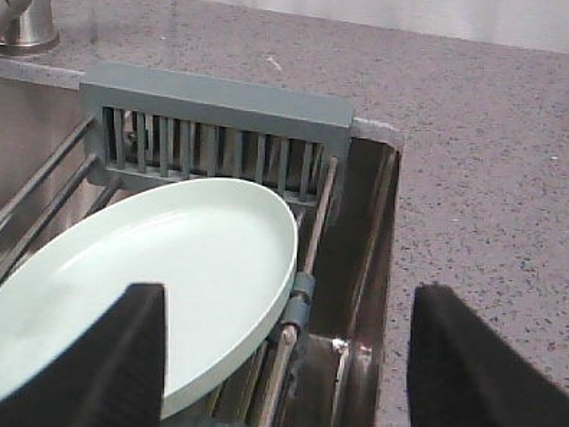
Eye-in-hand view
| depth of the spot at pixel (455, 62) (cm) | 57.6 |
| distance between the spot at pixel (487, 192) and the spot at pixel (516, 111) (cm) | 11.6 |
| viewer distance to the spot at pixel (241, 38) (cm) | 58.4 |
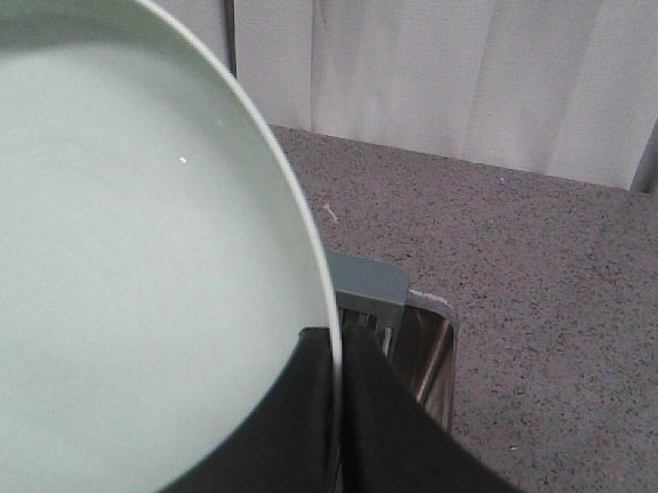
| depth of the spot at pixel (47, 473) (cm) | 15.7 |
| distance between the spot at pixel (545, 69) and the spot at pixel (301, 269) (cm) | 39.6 |
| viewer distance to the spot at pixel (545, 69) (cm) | 45.0 |
